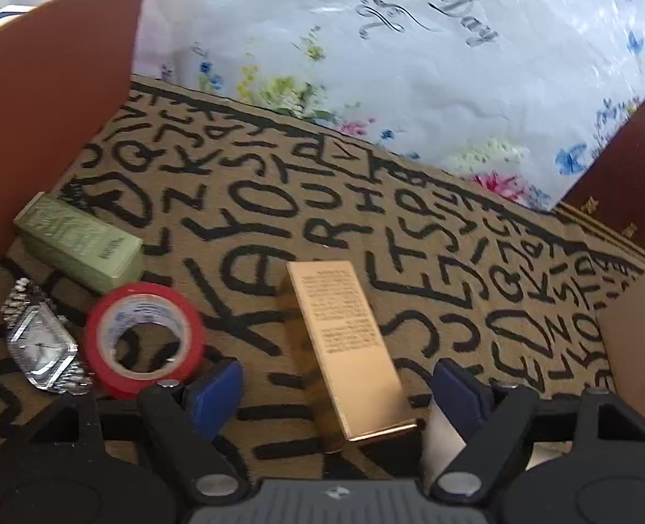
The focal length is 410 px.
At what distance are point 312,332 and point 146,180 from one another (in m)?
0.132

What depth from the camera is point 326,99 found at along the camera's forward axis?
0.321 meters

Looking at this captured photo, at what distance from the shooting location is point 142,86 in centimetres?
28.5

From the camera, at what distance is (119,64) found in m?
0.221

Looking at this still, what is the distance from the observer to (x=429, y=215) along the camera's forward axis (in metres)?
0.281

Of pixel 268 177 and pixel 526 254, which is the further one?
pixel 526 254

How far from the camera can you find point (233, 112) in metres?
0.290

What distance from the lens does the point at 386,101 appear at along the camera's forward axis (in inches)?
12.43

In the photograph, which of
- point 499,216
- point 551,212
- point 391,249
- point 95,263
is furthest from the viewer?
point 551,212

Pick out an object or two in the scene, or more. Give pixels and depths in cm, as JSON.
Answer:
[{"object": "wristwatch", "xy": [42, 351], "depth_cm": 12.9}, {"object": "green box", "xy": [77, 244], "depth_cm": 14.9}, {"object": "red tape roll", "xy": [144, 339], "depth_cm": 15.9}, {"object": "gold box", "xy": [349, 344], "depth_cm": 15.8}, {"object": "brown box wall", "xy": [0, 156], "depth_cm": 12.8}]

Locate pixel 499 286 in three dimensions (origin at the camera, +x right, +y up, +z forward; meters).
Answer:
(0.119, -0.016, 0.259)

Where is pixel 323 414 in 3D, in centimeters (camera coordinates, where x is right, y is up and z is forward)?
(0.0, -5.9, 15.2)

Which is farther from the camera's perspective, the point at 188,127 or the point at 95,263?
the point at 188,127

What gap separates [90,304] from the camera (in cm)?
16.0

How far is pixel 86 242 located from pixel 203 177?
93 mm

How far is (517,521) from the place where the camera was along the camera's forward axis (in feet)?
0.154

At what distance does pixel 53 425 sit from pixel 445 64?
324 mm

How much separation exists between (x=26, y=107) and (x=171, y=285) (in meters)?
0.108
